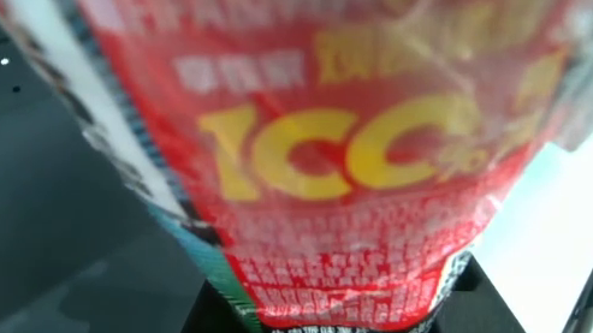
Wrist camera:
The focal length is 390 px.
Between the surface at column 10, row 99 and the surface at column 138, row 332, what's the distance?

211 mm

Between the surface at column 118, row 272 and the surface at column 189, row 278, what's the distance?

45 mm

Between the surface at column 83, row 227 and the surface at column 95, row 216, what's the distance?

11 mm

